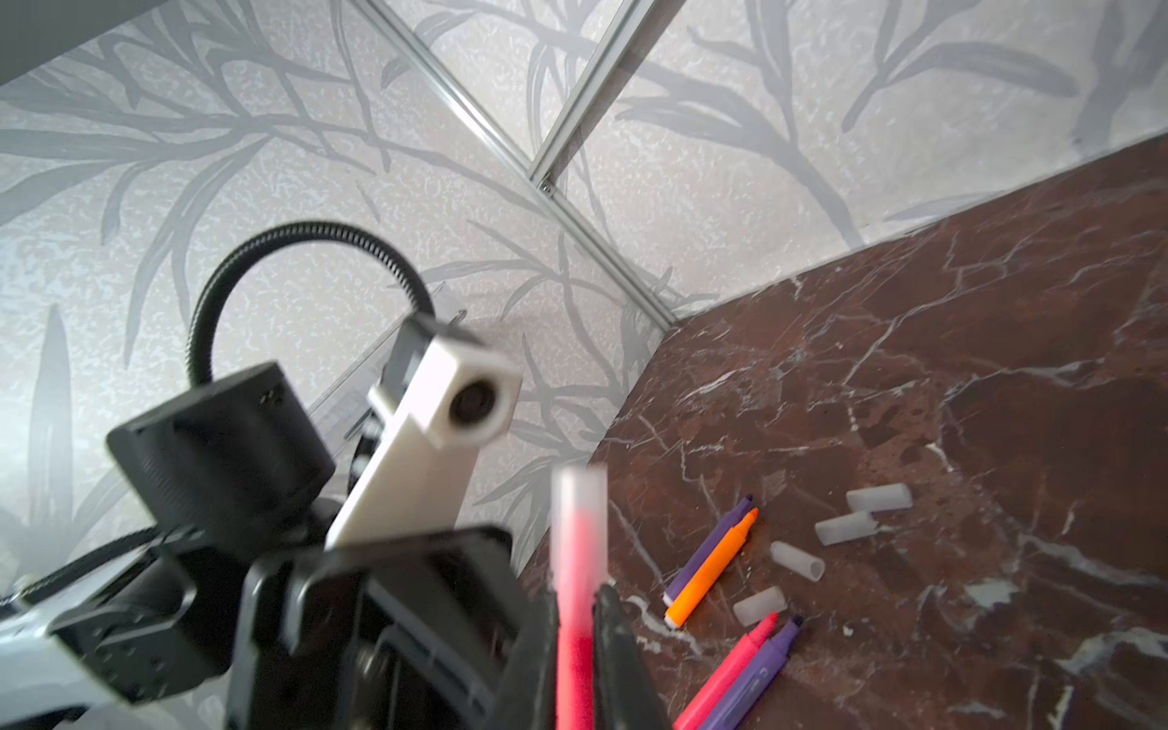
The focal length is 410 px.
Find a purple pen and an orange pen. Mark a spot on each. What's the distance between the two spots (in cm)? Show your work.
Purple pen: at (744, 508), depth ≈ 38.3 cm
Orange pen: at (732, 543), depth ≈ 36.7 cm
Offset across the image ≈ 3.0 cm
Depth offset = 38.3 - 36.7 = 1.6 cm
Distance = √(offset across the image² + depth offset²) = √(3.0² + 1.6²) = 3.4 cm
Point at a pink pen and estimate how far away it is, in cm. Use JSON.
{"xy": [578, 561], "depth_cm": 9.9}
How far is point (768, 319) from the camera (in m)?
0.576
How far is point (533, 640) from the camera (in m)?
0.074
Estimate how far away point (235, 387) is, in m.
0.174
